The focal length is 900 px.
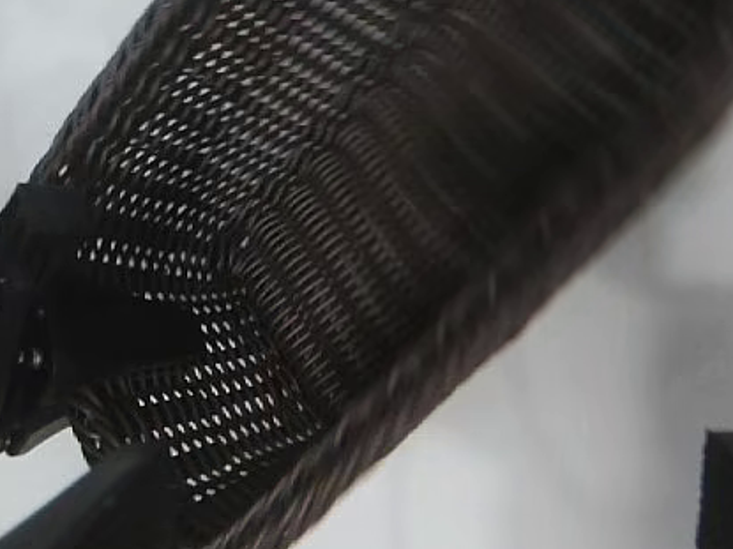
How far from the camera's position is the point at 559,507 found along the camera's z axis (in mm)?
321

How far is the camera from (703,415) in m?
0.30

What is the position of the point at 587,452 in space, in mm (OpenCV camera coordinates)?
(79, 64, 321)

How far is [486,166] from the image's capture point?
0.34 meters

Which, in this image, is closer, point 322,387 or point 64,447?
point 322,387

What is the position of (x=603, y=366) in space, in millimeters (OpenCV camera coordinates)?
(86, 34, 326)

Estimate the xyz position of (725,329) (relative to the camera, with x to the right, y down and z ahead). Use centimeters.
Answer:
(12.3, 1.9, 30.4)

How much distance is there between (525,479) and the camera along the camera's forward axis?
332 mm

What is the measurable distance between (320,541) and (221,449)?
62 millimetres

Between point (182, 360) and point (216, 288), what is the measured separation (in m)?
0.04

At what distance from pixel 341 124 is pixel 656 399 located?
6.83 inches

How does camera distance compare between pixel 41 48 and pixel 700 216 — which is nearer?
pixel 700 216

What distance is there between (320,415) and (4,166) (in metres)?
0.33

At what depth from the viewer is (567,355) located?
0.34 meters

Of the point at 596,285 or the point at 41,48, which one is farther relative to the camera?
the point at 41,48

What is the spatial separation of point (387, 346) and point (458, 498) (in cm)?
6.5

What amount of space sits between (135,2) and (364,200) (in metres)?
0.27

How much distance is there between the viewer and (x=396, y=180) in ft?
1.21

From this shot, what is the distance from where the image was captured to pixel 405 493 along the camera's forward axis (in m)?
0.36

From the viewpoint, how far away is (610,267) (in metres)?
0.34

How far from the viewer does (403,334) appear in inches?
14.10
